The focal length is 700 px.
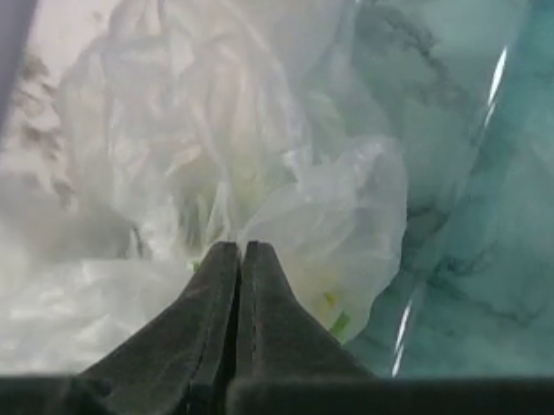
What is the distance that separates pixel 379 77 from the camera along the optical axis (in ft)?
1.117

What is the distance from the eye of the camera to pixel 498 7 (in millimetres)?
305

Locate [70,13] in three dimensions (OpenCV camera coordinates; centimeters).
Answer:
(-15.7, -14.8, 52.0)

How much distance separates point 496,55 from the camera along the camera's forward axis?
0.994 feet

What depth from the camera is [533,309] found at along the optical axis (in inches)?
11.13

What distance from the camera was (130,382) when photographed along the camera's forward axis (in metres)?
0.079

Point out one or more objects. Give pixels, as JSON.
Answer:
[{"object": "bag", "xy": [217, 103]}]

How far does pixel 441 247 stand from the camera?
31.1 centimetres

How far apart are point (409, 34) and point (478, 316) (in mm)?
136

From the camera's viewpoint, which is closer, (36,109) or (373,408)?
(373,408)

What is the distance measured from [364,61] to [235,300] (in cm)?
25.6

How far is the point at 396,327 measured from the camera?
32.1 centimetres

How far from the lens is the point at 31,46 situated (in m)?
0.551

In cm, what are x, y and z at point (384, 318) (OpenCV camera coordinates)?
(4.9, 5.1, 32.5)

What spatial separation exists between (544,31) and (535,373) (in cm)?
14.1

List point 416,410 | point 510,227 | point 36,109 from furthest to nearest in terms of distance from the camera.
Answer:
point 36,109 > point 510,227 > point 416,410

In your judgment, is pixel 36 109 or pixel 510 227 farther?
pixel 36 109
